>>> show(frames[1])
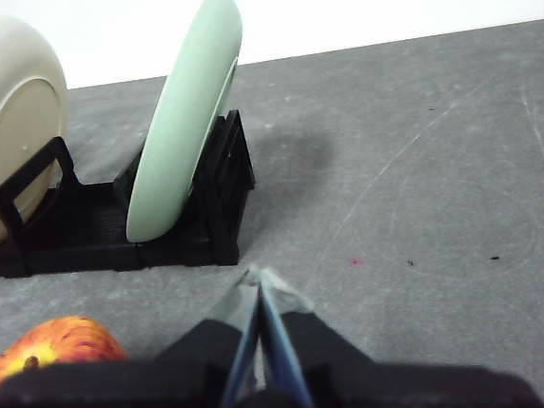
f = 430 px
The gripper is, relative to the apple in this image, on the right.
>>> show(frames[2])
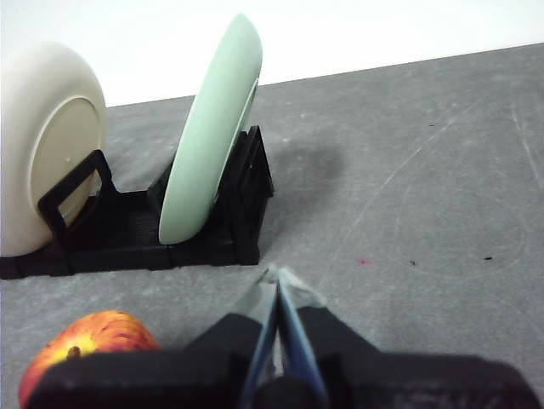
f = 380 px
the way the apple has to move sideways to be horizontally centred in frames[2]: right.
